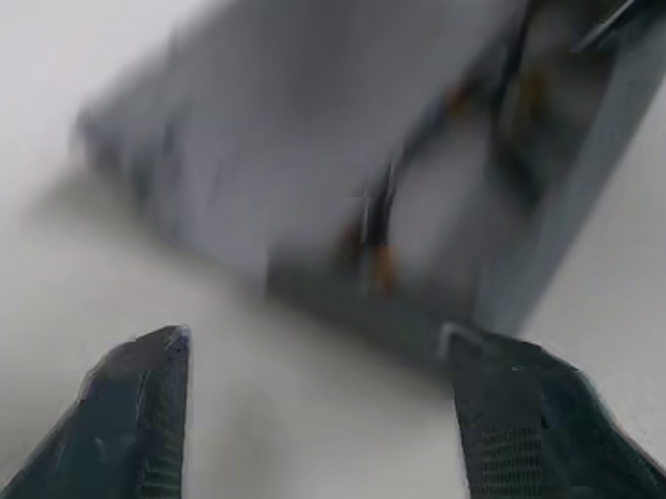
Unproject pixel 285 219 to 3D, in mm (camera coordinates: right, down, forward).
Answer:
(-13, -8, 196)

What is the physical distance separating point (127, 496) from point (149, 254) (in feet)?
0.446

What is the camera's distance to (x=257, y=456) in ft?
0.496

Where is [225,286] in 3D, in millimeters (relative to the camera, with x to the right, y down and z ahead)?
(-28, 10, 185)

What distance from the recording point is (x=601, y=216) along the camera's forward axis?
19.8 centimetres

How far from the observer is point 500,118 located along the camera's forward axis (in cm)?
21.3

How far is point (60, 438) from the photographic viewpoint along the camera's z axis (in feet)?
0.218

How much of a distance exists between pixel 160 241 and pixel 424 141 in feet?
0.263

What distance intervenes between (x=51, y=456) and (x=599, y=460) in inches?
2.01

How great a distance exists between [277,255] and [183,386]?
0.085m

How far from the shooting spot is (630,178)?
0.206 meters

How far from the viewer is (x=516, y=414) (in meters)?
0.080

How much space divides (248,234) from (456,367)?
10.2 cm

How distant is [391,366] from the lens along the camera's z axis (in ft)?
0.553

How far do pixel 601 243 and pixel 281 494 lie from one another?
0.106 m

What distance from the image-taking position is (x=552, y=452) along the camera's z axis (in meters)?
0.070

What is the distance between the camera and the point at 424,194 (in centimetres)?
19.7

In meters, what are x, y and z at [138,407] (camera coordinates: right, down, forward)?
(-0.020, 0.016, 0.070)
